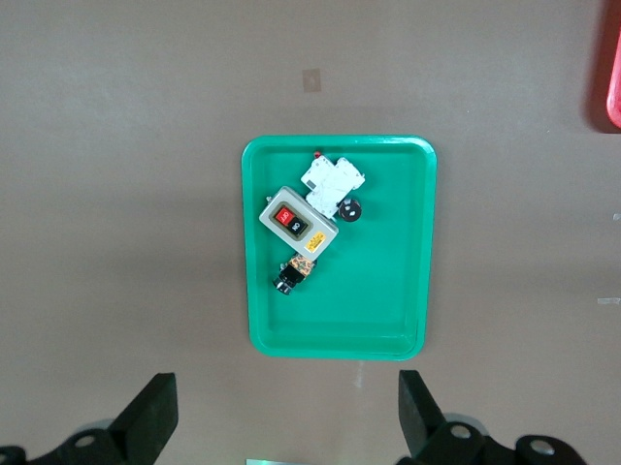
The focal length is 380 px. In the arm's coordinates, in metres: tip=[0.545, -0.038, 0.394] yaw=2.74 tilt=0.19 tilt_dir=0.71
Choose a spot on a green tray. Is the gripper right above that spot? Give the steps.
Green tray: pixel (359, 307)
Spot straight below the gripper: (328, 214)
Offset right in the image ≈ 0.045 m
Offset up in the image ≈ -0.152 m
Image right, in the arm's axes = (cos(yaw), sin(yaw)) = (cos(2.74), sin(2.74)) = (-0.920, 0.391)
Image up, in the arm's axes = (-sin(yaw), cos(yaw)) = (-0.391, -0.920)
Move = offset right × image right + offset up × image up = 0.045 × (-0.920, 0.391) + (-0.152) × (-0.391, -0.920) = (0.018, 0.157) m
Goal = tip + move = (0.545, -0.038) + (0.018, 0.157) = (0.563, 0.119) m
Distance to move = √(0.018² + 0.157²) = 0.158 m
Lined up (within 0.02 m)? 0.158 ≥ 0.02, so no
